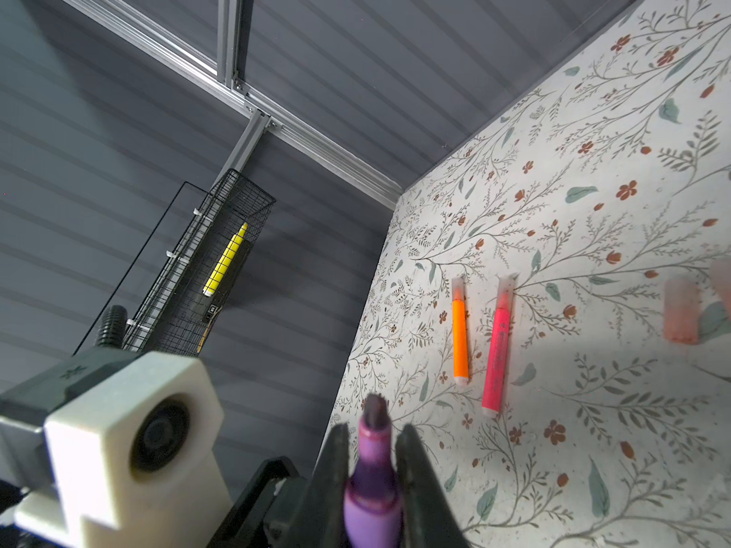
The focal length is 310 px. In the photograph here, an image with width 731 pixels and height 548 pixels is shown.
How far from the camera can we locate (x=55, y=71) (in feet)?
1.878

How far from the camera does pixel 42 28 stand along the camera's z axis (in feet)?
1.891

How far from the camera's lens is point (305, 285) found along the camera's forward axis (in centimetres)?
69.6

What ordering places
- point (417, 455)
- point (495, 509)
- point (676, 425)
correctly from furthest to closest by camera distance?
point (495, 509)
point (676, 425)
point (417, 455)

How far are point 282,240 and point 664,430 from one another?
0.648 metres

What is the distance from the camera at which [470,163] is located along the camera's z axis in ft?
1.706

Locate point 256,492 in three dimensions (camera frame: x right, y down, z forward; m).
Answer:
(-0.048, 0.092, 0.141)

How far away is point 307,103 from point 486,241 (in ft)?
1.685

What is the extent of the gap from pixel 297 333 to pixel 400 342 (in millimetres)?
269

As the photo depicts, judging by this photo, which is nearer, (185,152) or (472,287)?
(472,287)

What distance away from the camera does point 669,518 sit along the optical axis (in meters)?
0.166

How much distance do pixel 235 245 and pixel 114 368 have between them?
43.0 cm

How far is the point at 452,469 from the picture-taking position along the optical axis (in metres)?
0.306

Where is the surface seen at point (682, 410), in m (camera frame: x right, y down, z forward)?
(0.187, 0.076, 0.177)

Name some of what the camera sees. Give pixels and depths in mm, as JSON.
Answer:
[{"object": "capped pink pen", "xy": [497, 350], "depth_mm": 300}, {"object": "capped orange pen", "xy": [460, 341], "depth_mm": 353}, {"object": "purple pen", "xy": [373, 503], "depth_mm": 66}]

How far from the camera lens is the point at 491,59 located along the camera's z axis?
47.3 centimetres

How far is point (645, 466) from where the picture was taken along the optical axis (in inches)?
7.15

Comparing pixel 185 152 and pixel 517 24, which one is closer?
pixel 517 24
